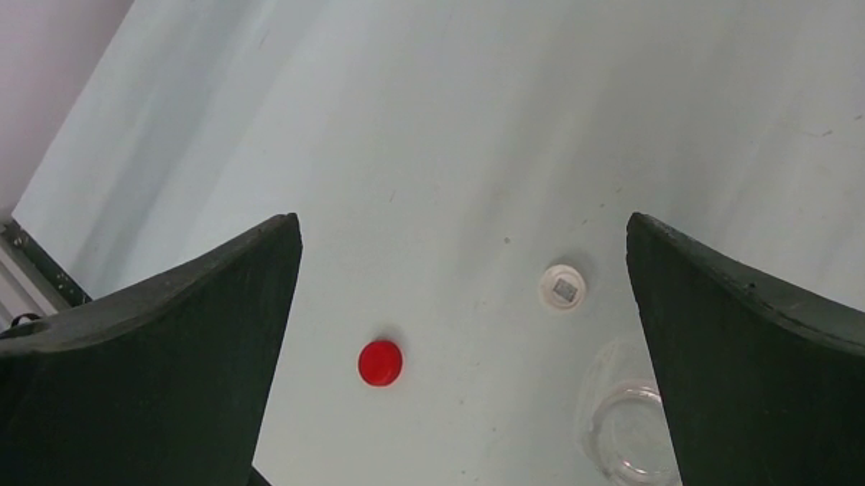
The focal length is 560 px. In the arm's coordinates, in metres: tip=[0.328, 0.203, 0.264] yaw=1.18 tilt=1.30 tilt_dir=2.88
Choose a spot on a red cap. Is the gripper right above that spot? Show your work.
Red cap: pixel (381, 358)
Where the gripper would land: (621, 319)
Offset right in the image: about -0.174 m
Offset up in the image: about -0.022 m
Image right, in the arm's axes = (cos(yaw), sin(yaw)) = (cos(1.18), sin(1.18)) = (0.381, 0.925)
Image up, in the arm's axes = (-sin(yaw), cos(yaw)) = (-0.925, 0.381)
Move = offset right * image right + offset up * image up = -0.174 * (0.381, 0.925) + (-0.022) * (-0.925, 0.381) = (-0.046, -0.169) m
Target = tip + move = (0.328, 0.203) + (-0.046, -0.169) = (0.282, 0.034) m
Distance to move = sqrt((-0.046)^2 + (-0.169)^2) = 0.175 m
Lined up (within 0.02 m)? 0.175 >= 0.02, so no
